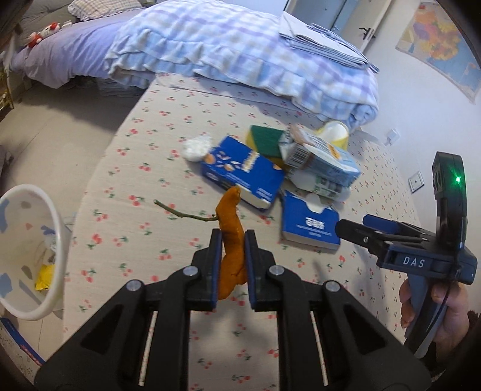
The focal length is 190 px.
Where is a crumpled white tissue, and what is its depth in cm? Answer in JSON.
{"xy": [197, 147], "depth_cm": 21.4}
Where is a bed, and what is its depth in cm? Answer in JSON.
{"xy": [135, 168], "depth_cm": 20.0}
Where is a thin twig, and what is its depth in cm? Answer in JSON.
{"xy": [183, 214], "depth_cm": 18.8}
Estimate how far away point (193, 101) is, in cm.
29.8
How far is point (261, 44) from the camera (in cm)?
27.9
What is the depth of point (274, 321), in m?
0.151
